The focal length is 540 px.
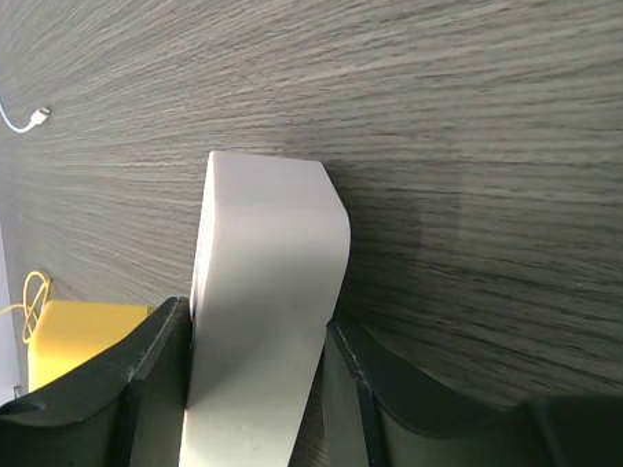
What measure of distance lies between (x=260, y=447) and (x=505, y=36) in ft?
0.374

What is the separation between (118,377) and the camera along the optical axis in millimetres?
85

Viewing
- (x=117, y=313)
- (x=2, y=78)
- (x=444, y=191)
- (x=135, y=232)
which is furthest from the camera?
(x=2, y=78)

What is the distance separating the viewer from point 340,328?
0.385 ft

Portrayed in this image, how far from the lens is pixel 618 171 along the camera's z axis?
0.096 meters

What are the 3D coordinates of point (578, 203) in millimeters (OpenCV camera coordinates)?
(48, -5, 102)

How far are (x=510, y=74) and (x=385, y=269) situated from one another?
5.6cm

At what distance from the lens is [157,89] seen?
9.45 inches

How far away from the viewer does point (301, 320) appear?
4.86 inches

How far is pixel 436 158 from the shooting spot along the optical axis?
0.125 metres

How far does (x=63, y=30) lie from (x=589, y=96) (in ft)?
1.123

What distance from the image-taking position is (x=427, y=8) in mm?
123

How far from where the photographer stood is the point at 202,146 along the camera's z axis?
212 millimetres

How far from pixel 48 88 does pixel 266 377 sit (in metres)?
0.357

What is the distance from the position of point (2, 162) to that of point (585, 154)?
660mm

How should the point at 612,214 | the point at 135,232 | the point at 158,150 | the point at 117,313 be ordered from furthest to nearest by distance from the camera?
1. the point at 135,232
2. the point at 158,150
3. the point at 117,313
4. the point at 612,214

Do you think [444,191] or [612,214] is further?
[444,191]

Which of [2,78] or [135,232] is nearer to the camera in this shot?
[135,232]

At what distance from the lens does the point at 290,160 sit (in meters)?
0.146

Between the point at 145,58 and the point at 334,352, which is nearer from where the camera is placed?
the point at 334,352

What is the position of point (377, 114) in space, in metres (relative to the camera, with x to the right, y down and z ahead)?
(0.016, -0.030, 0.138)

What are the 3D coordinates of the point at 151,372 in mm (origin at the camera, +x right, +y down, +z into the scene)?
(-27, 24, 89)

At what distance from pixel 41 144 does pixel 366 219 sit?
384 mm
